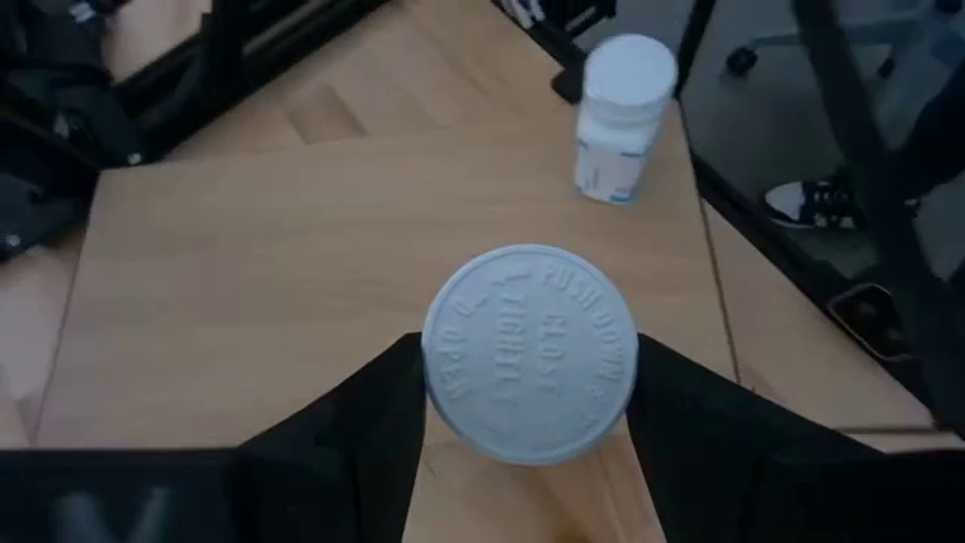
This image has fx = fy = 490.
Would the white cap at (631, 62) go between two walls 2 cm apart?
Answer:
nope
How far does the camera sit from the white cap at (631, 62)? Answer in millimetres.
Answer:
213
